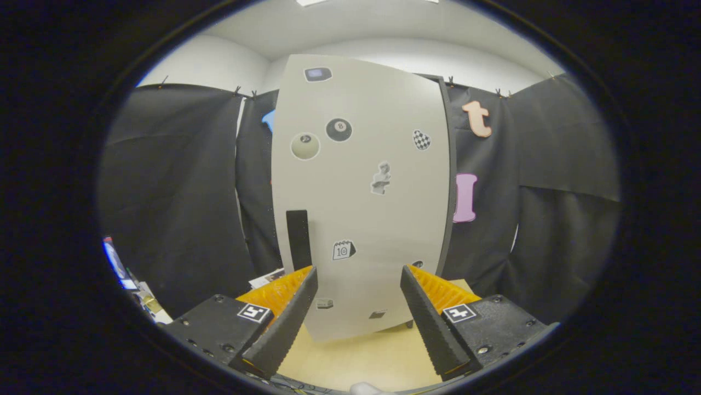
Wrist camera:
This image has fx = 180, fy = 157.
depth from camera for pixel (465, 199)
Tell me briefly.
The camera is separated from pixel (465, 199) by 81.3 centimetres.

What distance separates pixel (461, 99) from the camera? Tell me briefly.
The depth at pixel (461, 99) is 74.0 centimetres.

What's the depth to pixel (477, 99)? Tell me briefly.
Pixel (477, 99) sits 70.6 centimetres from the camera.

What's the z-distance of pixel (467, 152) from the camera? Answer in a sentence.
Seen from the camera, pixel (467, 152) lies at a depth of 78.0 centimetres.

Where along the depth axis is pixel (217, 145), counting from the camera? Tell me briefly.
Pixel (217, 145) has a depth from the camera of 84.4 centimetres.

I want to know how far pixel (477, 99) is from pixel (497, 257). Tell me briefly.
The 3D distance between pixel (477, 99) and pixel (497, 257) comes to 110.8 centimetres.

Camera distance of pixel (203, 178)? Tell me briefly.
In camera coordinates, pixel (203, 178) has a depth of 79.9 centimetres.

